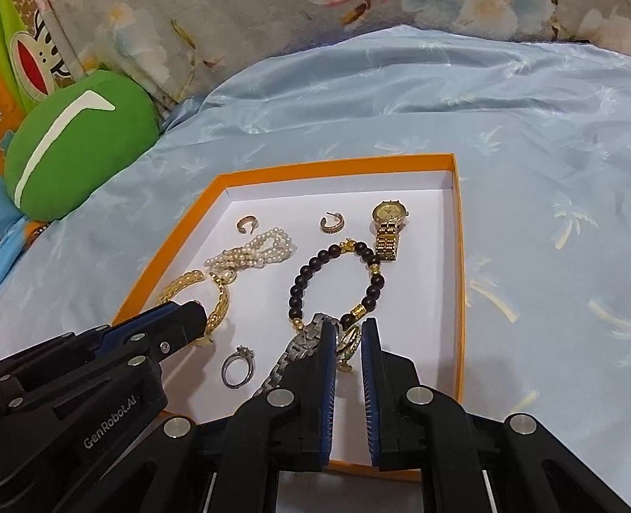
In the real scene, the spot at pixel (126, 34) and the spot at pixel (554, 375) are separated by 29in, point to point.
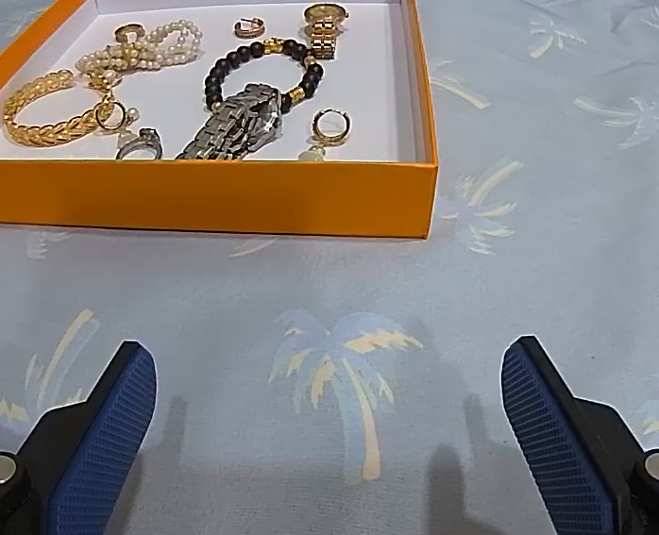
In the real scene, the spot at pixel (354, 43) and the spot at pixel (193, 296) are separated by 7in, point to point.
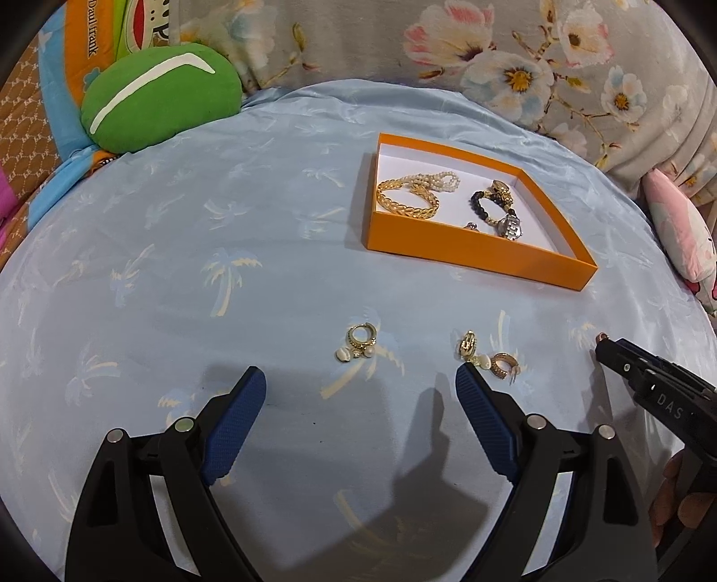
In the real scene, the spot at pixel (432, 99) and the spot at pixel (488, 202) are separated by 12in, point to point.
